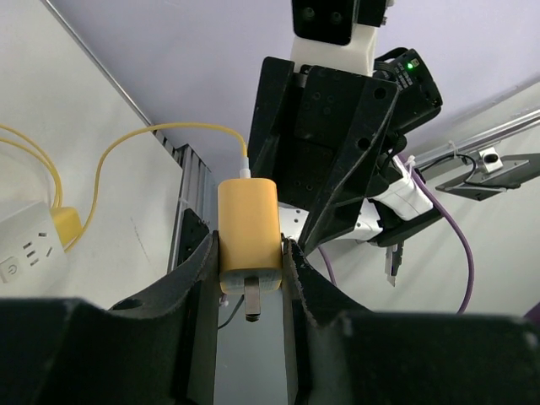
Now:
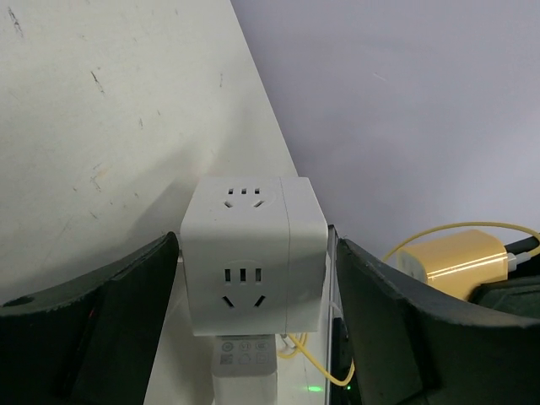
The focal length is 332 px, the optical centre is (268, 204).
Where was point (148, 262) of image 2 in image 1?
on the gripper
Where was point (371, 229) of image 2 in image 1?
[216, 139]
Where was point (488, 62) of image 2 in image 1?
out of view
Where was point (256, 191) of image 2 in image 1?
out of view
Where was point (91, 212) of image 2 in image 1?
out of view
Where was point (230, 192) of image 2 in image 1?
out of view
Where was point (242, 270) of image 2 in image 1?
out of view
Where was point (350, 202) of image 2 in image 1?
[190, 120]
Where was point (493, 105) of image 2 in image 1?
[263, 13]
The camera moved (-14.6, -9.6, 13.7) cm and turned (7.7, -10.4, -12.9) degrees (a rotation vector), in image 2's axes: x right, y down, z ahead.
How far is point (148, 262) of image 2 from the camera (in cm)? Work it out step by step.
Same point in image 1: it moves with the camera, so can't triangulate
Depth ≈ 11.4 cm
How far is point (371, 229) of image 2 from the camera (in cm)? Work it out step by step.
Same point in image 1: (216, 139)
Lens distortion: small
Without the rotation = (216, 139) rotated by (-7.7, 10.4, 12.9) degrees = (287, 182)
Parallax in x = 287 - 371 = -84 px
Pixels from centre = 287 - 268 = 19 px
Depth = (focal length · move right - pixels from centre · move ahead) / parallax = (332 · (-14.6) - 19 · 13.7) / (-84) = (-4847.2 - 260.3) / (-84) = -5107.5 / (-84) = 60.8 cm
